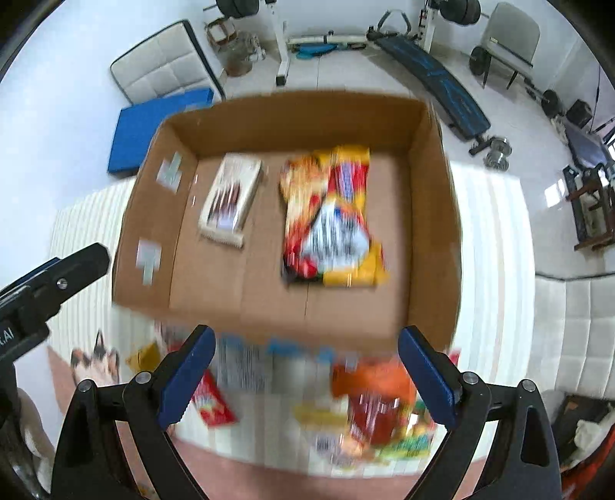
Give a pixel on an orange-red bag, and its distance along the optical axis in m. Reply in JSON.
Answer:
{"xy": [374, 379], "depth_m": 0.212}

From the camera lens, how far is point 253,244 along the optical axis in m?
0.281

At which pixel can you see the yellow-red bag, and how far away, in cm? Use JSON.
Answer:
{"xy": [333, 219], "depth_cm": 23.0}

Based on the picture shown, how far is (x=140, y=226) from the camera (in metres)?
0.235

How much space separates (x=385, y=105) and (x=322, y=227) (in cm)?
14.7

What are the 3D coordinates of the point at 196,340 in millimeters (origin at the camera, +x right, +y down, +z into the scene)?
(-47, 34, 89)

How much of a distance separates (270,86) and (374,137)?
54.34 inches

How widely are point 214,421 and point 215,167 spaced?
0.352m

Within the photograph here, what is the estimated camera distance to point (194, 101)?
614mm

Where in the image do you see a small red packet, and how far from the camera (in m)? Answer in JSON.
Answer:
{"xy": [215, 408], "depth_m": 0.246}

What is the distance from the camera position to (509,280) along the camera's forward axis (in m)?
0.229

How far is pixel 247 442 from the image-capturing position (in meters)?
0.245

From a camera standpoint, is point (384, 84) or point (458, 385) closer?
point (458, 385)

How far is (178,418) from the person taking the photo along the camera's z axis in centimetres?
6.2

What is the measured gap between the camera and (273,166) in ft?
0.961

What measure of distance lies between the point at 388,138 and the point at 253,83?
149.5 cm

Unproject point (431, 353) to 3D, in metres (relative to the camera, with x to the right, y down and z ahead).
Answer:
(0.050, 0.037, 0.080)

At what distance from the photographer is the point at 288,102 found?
21.4cm

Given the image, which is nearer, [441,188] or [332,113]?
[441,188]

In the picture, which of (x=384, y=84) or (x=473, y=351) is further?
(x=384, y=84)
